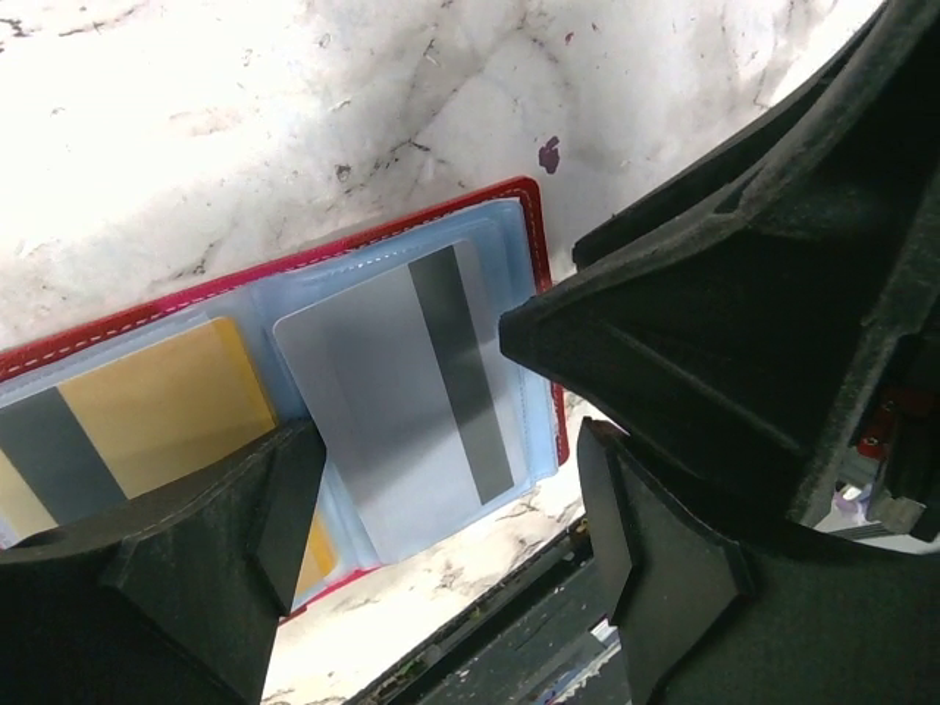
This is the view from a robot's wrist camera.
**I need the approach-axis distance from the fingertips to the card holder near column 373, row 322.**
Around 2.0 cm

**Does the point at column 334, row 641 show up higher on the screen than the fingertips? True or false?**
False

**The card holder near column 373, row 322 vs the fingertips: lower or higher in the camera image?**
Higher

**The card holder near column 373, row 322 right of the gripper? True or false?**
False

